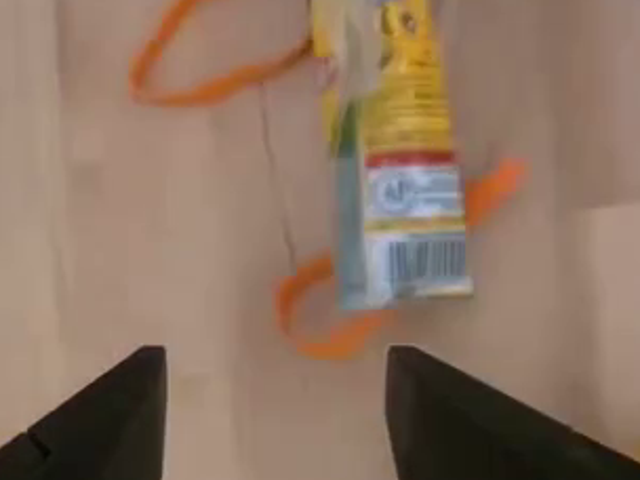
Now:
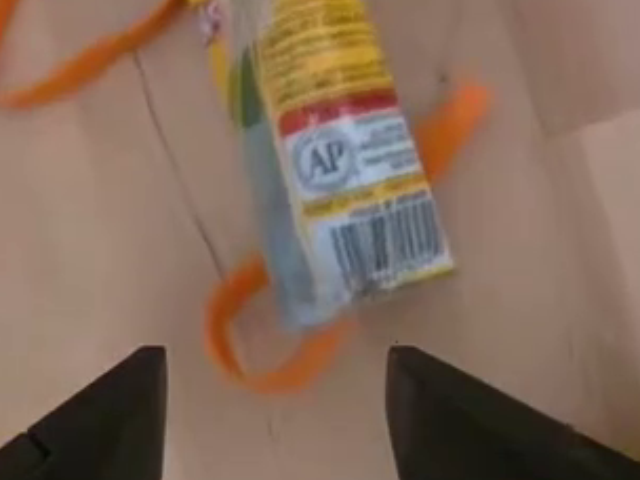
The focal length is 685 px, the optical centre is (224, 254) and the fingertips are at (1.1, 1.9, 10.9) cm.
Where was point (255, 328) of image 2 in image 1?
[313, 306]
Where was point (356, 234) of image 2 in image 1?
[406, 251]
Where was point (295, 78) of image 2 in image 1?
[385, 131]
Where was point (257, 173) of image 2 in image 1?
[341, 192]
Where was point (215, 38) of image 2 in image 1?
[329, 89]
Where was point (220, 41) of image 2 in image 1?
[332, 91]
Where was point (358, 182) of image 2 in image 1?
[416, 213]
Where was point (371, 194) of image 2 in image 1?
[423, 224]
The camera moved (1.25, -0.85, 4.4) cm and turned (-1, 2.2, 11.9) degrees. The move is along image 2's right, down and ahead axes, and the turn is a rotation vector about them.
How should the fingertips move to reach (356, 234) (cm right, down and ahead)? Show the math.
Same point in image 1: (406, 251)
Lens distortion: small
Without the rotation = (406, 251) rotated by (1, -2.2, -11.9) degrees = (373, 205)
Disparity in y = 205 - 234 = -29 px
Pixels from centre = 205 - 254 = -49 px
Depth = (focal length * move down - pixels from centre * move ahead) / disparity = (685 * (-0.85) - (-49) * 4.4) / (-29) = (-582.25 - (-215.6)) / (-29) = -366.65 / (-29) = 12.6 cm
Right of the camera = (x - centre x) * depth / focal length = (356 - 224) * 12.6 / 685 = 2.4 cm
Down from the camera = (y - centre y) * depth / focal length = (234 - 254) * 12.6 / 685 = -0.4 cm
Offset = (right, down, depth) - fingertips = (2.4, -0.4, 12.6) - (1.1, 1.9, 10.9) = (1.3, -2.3, 1.7) cm
Would the fingertips close on that exact spot? no
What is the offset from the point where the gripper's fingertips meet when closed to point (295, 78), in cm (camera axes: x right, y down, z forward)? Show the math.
Same point in image 1: (385, 131)
Lens distortion: small
Without the rotation = (385, 131) rotated by (1, -2.2, -11.9) degrees = (328, 92)
Disparity in x = 328 - 295 = 33 px
Pixels from centre = 328 - 224 = 104 px
Depth = (focal length * move right - pixels from centre * move ahead) / disparity = (685 * 1.25 - 104 * 4.4) / 33 = (856.25 - 457.6) / 33 = 398.65 / 33 = 12.1 cm
Right of the camera = (x - centre x) * depth / focal length = (295 - 224) * 12.1 / 685 = 1.3 cm
Down from the camera = (y - centre y) * depth / focal length = (78 - 254) * 12.1 / 685 = -3.1 cm
Offset = (right, down, depth) - fingertips = (1.3, -3.1, 12.1) - (1.1, 1.9, 10.9) = (0.2, -5.0, 1.2) cm
Would the fingertips close on that exact spot? no
